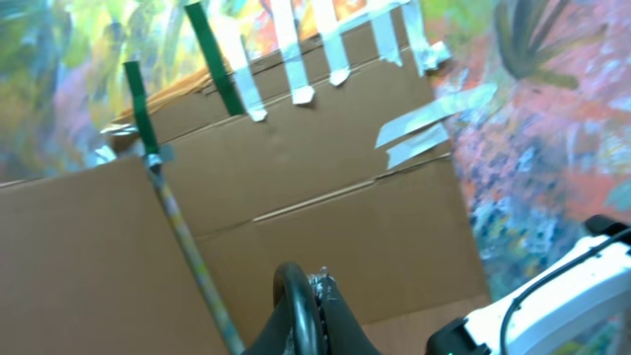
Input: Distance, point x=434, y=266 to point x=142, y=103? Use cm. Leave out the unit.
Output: 96.8
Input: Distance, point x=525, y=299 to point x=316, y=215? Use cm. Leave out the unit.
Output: 63.3
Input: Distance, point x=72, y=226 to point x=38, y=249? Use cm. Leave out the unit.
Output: 7.9
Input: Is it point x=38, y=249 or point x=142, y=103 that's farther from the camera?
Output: point x=142, y=103
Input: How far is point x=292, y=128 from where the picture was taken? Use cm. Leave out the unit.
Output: 88.1
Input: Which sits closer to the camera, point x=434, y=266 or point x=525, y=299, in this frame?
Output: point x=525, y=299
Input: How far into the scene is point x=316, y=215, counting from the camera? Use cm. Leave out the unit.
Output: 93.9
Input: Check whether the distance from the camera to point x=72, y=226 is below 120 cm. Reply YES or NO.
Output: YES
